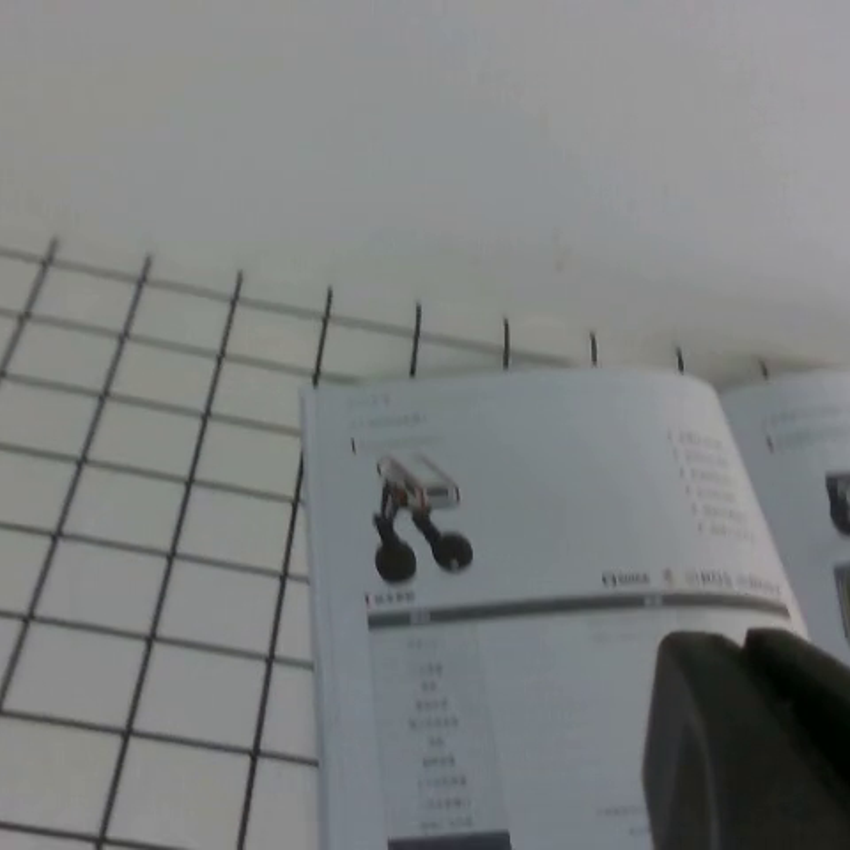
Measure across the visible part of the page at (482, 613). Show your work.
Actual size ≈ 21.2 cm
Opposite edges: (315, 621), (793, 601)
Size in pixels = √((793 − 315)² + (621 − 601)²) = 478 px
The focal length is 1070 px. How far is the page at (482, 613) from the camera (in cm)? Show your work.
Depth = focal length × actual size ÷ size in pixels = 1070 × 21.2 ÷ 478 = 47.5 cm
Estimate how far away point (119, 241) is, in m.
0.549
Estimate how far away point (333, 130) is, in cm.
49.0
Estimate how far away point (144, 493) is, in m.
0.488
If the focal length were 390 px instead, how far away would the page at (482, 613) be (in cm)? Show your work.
Depth = focal length × actual size ÷ size in pixels = 390 × 21.2 ÷ 478 = 17.3 cm
